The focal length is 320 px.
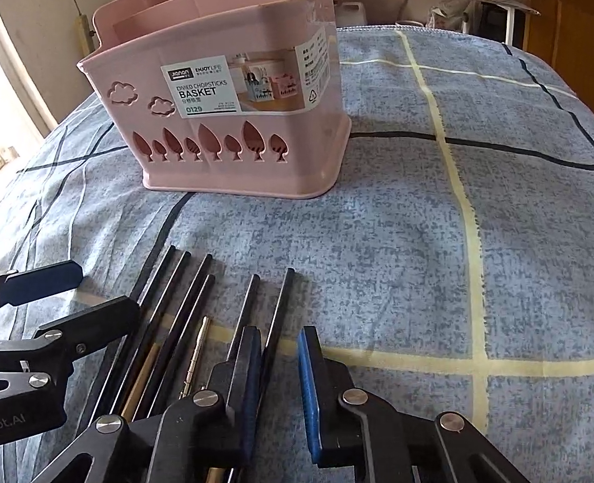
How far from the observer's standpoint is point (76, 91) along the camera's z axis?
40.81 inches

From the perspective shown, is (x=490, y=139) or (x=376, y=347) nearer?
(x=376, y=347)

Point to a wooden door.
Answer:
(587,16)

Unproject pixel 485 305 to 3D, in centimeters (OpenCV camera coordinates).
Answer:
(8.4, 2.7, 12.0)

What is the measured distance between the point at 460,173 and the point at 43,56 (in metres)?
1.49

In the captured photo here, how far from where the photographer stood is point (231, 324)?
0.443ft

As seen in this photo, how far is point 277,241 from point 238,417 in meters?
0.10

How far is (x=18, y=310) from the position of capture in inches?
6.18

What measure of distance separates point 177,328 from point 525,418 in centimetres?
15.9

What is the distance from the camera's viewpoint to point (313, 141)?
16.1 cm

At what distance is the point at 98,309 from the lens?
0.12 meters

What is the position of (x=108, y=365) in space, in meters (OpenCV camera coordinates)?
(-0.093, 0.061, 0.128)

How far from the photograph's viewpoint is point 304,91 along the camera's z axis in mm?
136

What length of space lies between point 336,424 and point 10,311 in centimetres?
24.0

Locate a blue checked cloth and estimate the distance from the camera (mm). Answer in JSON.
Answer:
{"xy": [509, 247], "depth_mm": 133}

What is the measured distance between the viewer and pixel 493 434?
86mm

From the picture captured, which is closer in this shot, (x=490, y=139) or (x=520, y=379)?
(x=520, y=379)

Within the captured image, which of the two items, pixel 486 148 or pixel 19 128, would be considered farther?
pixel 19 128

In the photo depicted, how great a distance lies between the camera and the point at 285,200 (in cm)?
17.9

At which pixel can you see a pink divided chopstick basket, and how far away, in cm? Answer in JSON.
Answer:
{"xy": [226, 114], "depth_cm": 15.2}
